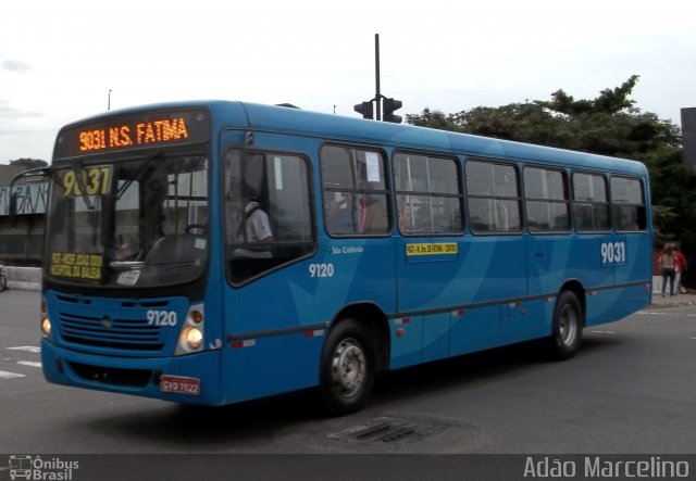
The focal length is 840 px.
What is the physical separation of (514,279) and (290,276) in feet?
14.1

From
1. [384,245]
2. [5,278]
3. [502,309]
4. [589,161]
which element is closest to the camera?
[384,245]

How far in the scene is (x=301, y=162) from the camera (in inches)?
307

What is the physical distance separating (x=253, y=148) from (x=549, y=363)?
646cm

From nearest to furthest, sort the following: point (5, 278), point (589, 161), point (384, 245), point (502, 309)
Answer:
point (384, 245)
point (502, 309)
point (589, 161)
point (5, 278)

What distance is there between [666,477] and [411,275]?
3555mm

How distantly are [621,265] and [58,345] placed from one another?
9204mm

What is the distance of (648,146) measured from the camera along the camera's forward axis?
33.0 m

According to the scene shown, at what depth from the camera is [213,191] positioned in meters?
6.91

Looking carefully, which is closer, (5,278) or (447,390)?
(447,390)

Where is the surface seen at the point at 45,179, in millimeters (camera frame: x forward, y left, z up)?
(8266, 2980, 599)

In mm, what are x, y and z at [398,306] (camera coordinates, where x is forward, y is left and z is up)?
(8789, -529, -694)

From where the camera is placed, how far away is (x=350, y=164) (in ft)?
27.8

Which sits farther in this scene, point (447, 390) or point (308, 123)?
point (447, 390)

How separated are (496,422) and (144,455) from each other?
129 inches

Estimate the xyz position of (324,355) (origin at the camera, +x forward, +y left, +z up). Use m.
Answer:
(7.82, 0.22, -1.07)

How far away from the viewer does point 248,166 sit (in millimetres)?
7230

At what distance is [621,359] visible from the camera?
12.1 metres

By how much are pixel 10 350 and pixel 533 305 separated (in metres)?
8.34

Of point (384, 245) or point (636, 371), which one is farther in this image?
point (636, 371)

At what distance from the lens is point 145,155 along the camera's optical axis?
734 cm

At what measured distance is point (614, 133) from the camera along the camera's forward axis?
30.9 metres

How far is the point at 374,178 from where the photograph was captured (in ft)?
28.6
